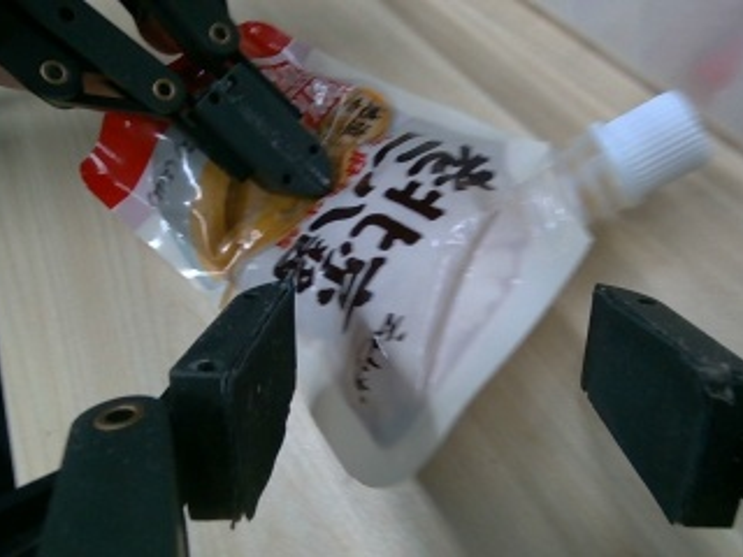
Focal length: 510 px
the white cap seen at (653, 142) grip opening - 21 mm.
